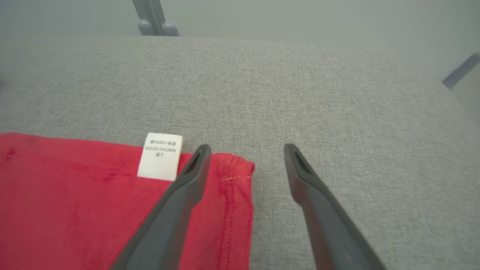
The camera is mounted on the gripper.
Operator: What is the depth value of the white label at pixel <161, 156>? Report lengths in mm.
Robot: About 131 mm from the camera.
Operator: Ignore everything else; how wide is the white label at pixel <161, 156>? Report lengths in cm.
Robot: It's about 2.7 cm across.
